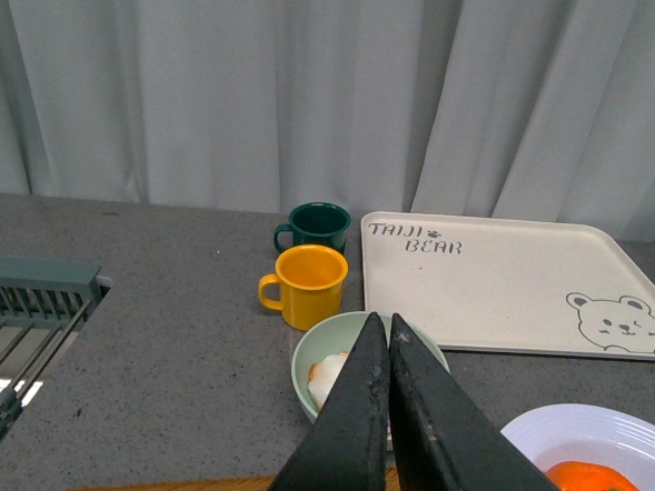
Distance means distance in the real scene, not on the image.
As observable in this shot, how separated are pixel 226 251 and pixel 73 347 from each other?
21.9 centimetres

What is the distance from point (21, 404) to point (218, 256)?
26.7 centimetres

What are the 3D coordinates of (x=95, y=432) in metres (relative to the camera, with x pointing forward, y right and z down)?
(0.379, -0.198, 0.160)

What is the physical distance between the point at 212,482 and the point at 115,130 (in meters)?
0.519

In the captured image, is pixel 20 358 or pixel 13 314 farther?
pixel 13 314

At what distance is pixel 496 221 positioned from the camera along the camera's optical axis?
688mm

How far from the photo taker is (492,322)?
0.513m

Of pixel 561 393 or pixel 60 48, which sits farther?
pixel 60 48

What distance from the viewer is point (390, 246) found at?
63.8 centimetres

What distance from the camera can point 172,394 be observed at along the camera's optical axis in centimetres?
41.3

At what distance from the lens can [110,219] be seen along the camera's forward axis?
2.218 feet

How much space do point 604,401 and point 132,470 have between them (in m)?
0.436

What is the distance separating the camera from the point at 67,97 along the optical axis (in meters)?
0.614

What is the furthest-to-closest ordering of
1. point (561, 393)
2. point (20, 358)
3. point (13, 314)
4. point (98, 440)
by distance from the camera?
point (13, 314), point (20, 358), point (561, 393), point (98, 440)

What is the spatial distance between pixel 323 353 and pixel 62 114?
511mm

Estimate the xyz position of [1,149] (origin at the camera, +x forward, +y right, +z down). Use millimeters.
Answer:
(676, -491, -145)

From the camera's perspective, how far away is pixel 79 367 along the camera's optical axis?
1.437 ft

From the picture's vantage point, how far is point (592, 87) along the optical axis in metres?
0.557

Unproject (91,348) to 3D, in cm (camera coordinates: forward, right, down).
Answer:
(45.8, -24.2, 10.6)

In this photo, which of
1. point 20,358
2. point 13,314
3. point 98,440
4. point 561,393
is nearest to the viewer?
point 98,440

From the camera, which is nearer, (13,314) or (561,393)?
(561,393)

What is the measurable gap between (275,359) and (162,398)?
0.110 m

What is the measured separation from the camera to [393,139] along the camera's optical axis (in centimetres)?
62.1
